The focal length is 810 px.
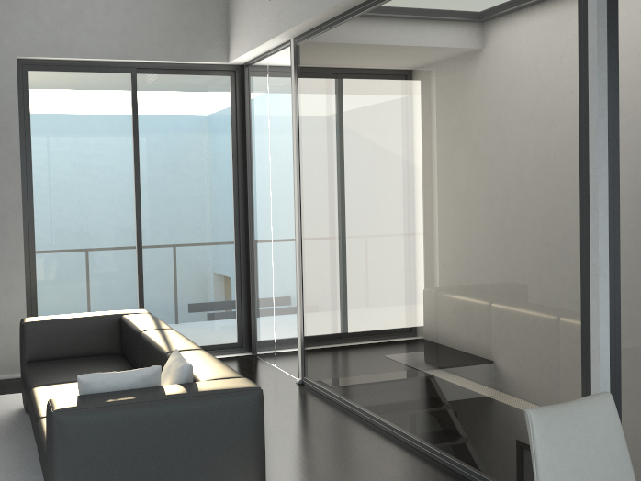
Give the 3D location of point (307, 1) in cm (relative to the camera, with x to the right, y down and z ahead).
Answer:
(-9, -165, 560)

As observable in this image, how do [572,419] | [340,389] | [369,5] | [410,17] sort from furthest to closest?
1. [340,389]
2. [369,5]
3. [410,17]
4. [572,419]

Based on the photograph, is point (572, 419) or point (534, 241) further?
point (534, 241)

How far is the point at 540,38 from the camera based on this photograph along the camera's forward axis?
3.61 metres

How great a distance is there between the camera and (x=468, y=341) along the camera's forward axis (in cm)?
425

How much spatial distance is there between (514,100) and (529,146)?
0.79 feet

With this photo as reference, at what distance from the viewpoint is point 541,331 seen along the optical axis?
12.2ft

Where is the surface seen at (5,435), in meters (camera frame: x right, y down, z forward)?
(-2.01, 1.24, 5.10)

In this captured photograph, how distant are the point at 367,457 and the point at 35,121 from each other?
13.6 ft

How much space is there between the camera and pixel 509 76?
382cm

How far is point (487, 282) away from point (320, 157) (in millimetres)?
2160

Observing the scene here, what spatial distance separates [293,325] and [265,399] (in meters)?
0.82

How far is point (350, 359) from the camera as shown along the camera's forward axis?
5.59 m

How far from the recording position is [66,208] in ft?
22.9

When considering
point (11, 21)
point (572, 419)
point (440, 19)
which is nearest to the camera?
point (572, 419)

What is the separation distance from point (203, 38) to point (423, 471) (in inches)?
176

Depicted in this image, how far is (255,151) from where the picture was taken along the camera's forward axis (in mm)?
7281

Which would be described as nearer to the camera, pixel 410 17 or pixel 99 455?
pixel 99 455

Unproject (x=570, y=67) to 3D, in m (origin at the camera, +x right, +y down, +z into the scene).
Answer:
(1.04, -0.72, 3.44)

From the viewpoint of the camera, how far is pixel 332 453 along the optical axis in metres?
4.73

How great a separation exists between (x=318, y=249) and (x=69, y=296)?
7.97 ft

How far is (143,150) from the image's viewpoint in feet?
23.7
